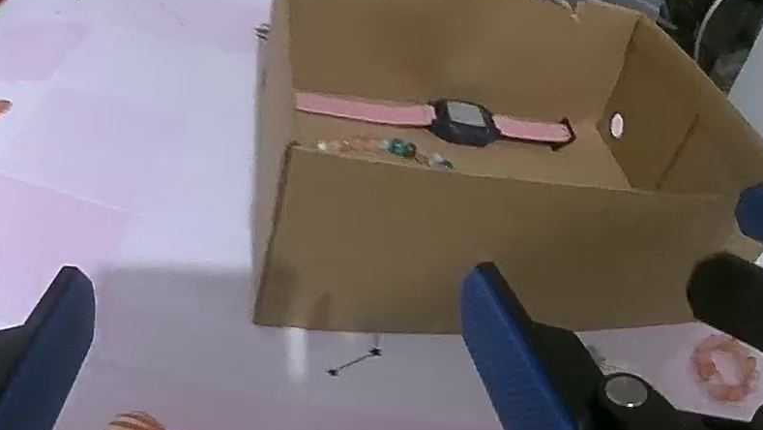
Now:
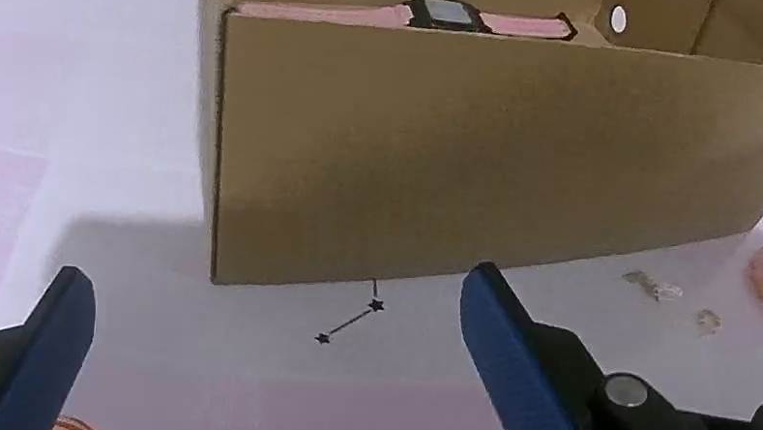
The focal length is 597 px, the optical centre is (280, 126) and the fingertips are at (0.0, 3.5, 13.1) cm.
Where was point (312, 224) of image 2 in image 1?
[337, 288]
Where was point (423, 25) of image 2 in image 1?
[442, 134]
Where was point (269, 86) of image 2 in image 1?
[325, 199]
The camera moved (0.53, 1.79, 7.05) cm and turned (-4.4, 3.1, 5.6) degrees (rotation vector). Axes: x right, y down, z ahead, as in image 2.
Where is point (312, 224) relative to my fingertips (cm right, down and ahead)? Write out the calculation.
Same point in image 1: (337, 288)
Lens distortion: too large to triangulate
Estimated depth ≈ 19.2 cm
Right of the camera = (x - centre x) × depth / focal length = (312 - 280) × 19.2 / 597 = 1.0 cm
Down from the camera = (y - centre y) × depth / focal length = (224 - 126) × 19.2 / 597 = 3.2 cm
From the fingertips = (right, down, depth) - fingertips = (1.0, 3.2, 19.2) - (0.0, 3.5, 13.1) = (1.0, -0.3, 6.1) cm
Would the fingertips close on that exact spot? no
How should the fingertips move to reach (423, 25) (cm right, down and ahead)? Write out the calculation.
Same point in image 1: (442, 134)
Lens distortion: too large to triangulate
Estimated depth ≈ 34.7 cm
Right of the camera ≈ 8.5 cm
Down from the camera ≈ -6.1 cm
From the fingertips = (right, down, depth) - fingertips = (8.5, -6.1, 34.7) - (0.0, 3.5, 13.1) = (8.5, -9.6, 21.6) cm
Would the fingertips close on that exact spot? no
